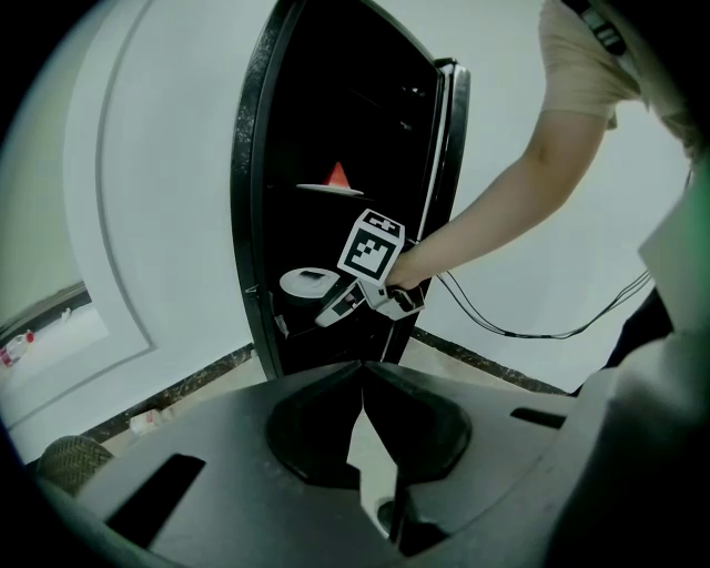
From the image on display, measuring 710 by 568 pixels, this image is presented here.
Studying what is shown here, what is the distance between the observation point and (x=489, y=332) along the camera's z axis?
2.156 ft

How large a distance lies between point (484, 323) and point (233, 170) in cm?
94.3

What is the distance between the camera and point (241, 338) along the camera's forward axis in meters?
0.587

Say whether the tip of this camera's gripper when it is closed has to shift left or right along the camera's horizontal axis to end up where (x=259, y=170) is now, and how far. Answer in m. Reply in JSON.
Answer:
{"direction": "left", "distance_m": 0.107}

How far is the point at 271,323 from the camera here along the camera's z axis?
22.2cm

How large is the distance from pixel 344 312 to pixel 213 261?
46.5cm

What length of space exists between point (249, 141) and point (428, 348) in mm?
1015

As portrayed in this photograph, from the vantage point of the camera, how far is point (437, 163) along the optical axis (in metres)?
0.299

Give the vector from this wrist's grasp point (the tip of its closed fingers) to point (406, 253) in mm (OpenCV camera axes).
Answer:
(62, -95, 121)

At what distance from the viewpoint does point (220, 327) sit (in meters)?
0.499

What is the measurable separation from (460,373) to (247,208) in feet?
3.305

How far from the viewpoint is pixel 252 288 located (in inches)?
7.35

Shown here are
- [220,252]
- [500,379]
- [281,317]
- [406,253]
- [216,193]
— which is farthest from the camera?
[500,379]

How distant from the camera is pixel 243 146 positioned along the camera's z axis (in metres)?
0.117

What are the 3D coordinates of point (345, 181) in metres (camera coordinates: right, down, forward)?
(-0.025, -0.210, 0.315)

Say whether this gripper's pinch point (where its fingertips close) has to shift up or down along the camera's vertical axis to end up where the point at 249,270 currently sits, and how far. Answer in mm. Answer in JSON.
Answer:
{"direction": "up", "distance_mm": 68}

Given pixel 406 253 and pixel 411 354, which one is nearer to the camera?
pixel 406 253

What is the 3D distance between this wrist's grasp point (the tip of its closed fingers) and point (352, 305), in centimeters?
14.3

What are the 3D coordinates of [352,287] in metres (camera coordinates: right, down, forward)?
(-0.007, 0.008, 0.233)

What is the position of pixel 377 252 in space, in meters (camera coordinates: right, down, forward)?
(0.024, -0.036, 0.197)

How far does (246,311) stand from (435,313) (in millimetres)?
815

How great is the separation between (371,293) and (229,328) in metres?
0.611

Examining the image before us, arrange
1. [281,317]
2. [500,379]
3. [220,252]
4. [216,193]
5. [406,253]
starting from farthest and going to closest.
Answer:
1. [500,379]
2. [220,252]
3. [216,193]
4. [281,317]
5. [406,253]

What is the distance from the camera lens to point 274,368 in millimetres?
265

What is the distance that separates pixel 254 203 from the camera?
5.85 inches

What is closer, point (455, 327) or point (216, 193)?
point (216, 193)

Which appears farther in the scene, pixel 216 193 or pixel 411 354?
pixel 411 354
